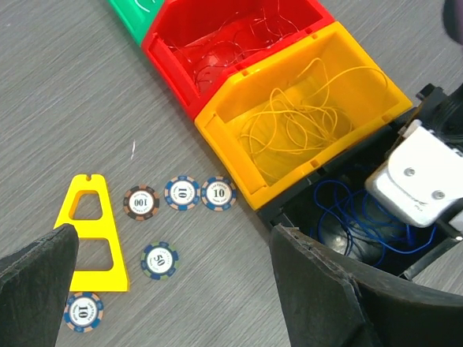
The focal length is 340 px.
- Relative to the yellow bin @ <295, 108>, how far left/right, up/down and forward/back is the red bin @ <209, 39>, using the camera's directions?
- 4.0 in left, 3.8 in up, 1.2 in forward
- Is the yellow bin @ <295, 108> too wide to grasp if the fingers open to 3 in? Yes or no?
- yes
